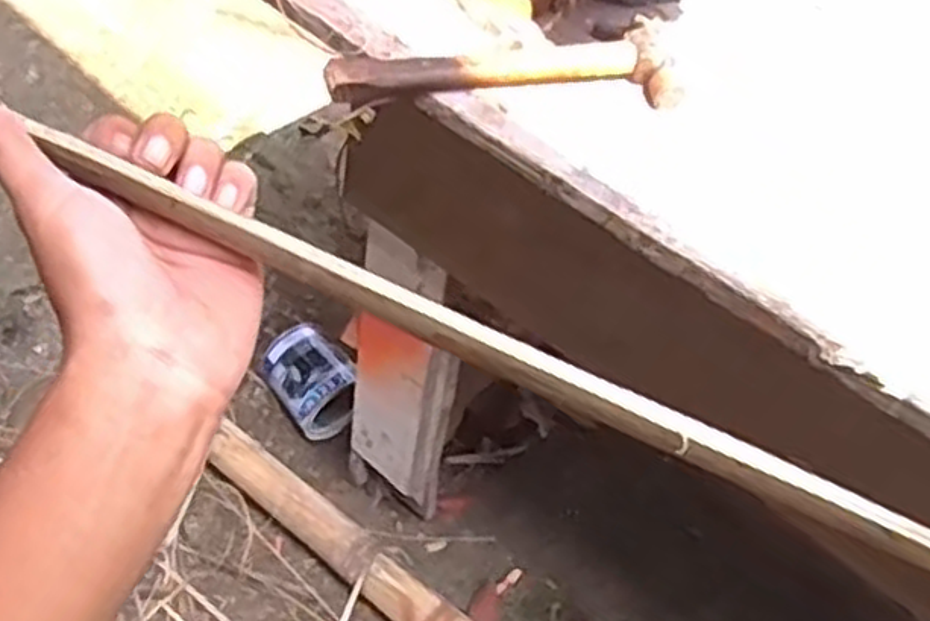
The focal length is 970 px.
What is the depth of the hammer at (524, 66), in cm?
67.4
